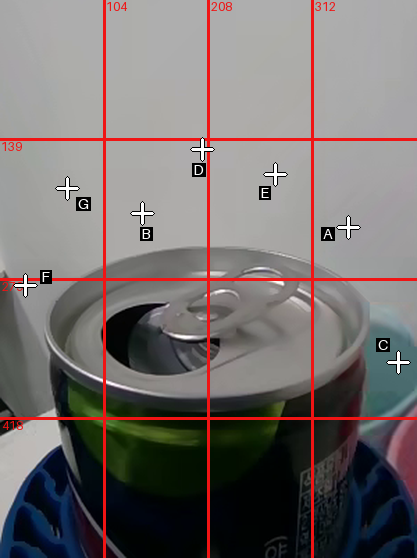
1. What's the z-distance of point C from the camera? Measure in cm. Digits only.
38.5
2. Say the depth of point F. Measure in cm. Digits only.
136.7
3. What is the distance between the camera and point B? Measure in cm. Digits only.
68.6
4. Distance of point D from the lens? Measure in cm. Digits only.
52.6
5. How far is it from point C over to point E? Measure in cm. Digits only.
17.8
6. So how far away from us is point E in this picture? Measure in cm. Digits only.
45.3
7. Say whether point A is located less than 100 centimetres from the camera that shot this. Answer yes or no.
Yes.
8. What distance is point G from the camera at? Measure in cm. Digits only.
86.8
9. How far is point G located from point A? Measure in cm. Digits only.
57.3
